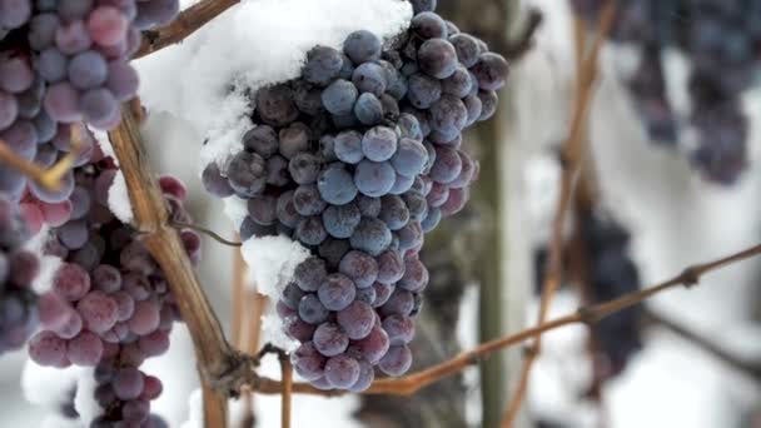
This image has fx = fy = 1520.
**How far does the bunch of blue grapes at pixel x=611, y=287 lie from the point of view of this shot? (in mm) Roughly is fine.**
1020 millimetres

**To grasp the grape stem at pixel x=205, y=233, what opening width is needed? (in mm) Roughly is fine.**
2 millimetres

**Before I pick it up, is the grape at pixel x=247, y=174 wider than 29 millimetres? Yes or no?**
No

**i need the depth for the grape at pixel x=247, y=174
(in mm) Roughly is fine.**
517 millimetres

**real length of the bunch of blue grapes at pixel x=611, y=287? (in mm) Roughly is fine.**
108 millimetres

